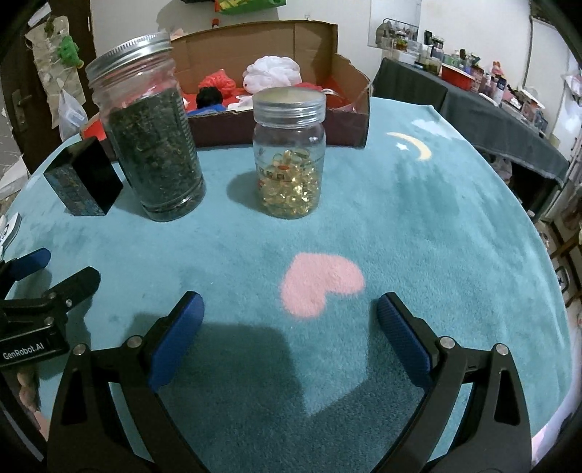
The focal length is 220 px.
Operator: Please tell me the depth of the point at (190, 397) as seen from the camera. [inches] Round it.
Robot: 3
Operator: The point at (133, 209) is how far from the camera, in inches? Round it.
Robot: 6
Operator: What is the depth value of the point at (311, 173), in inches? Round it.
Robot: 5
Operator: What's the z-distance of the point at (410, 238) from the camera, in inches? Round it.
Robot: 5
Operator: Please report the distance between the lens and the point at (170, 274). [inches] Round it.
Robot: 5
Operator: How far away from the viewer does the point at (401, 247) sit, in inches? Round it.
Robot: 5
